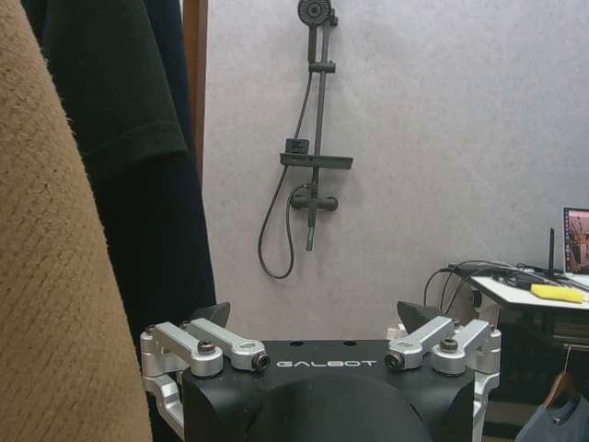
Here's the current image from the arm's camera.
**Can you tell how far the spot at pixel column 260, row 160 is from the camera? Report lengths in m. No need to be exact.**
1.52 meters.

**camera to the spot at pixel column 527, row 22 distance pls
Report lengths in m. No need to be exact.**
1.37 meters.

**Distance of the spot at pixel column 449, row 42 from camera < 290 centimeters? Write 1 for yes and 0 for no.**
1

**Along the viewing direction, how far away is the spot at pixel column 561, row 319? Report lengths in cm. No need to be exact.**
102 centimeters.

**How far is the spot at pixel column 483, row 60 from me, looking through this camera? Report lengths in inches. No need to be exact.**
55 inches.

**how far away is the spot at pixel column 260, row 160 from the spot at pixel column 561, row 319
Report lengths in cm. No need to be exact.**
116 centimeters.

